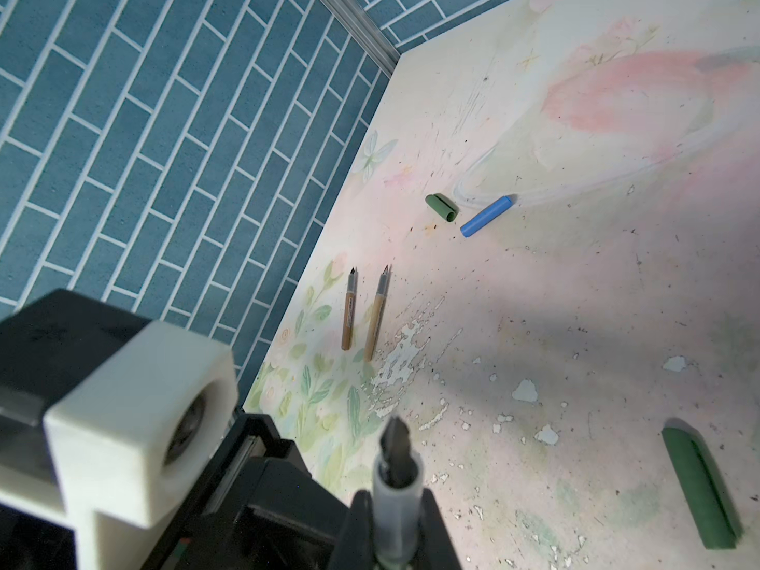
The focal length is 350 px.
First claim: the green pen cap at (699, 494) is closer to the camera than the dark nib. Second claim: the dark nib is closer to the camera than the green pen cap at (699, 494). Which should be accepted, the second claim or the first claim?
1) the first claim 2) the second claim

2

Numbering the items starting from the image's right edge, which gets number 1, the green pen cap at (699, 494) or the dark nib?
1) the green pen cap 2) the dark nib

1

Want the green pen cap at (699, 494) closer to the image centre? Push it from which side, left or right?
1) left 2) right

2

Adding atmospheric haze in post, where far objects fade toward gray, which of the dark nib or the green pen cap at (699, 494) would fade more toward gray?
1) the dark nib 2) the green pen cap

2

